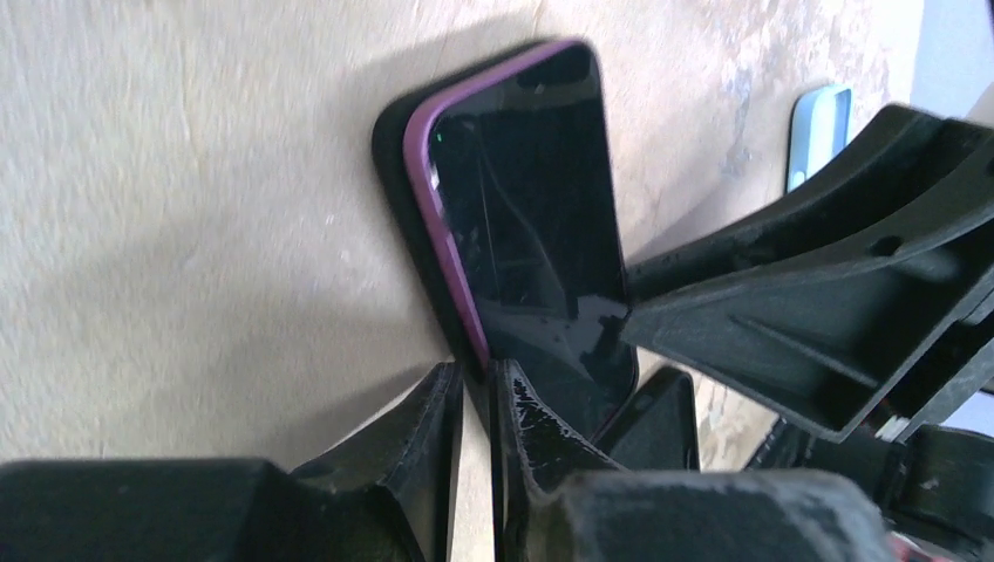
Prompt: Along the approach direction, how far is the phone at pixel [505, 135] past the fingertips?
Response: 1.4 inches

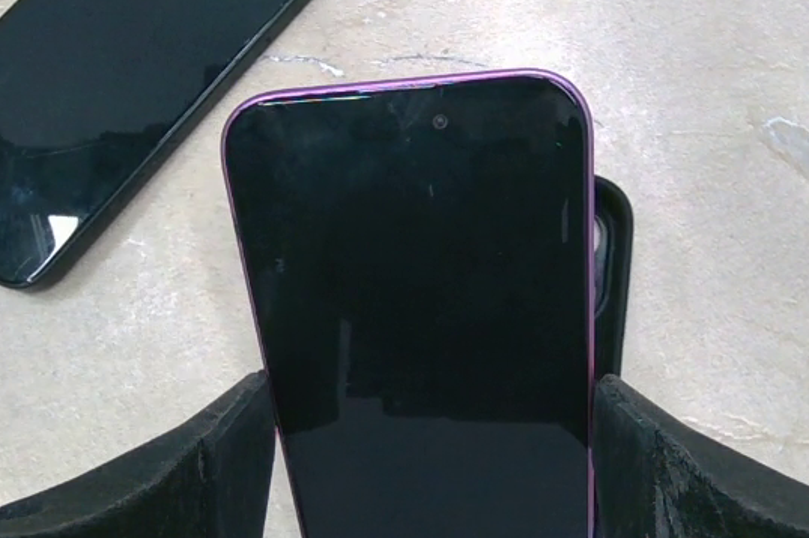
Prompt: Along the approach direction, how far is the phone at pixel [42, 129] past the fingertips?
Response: 3.6 inches

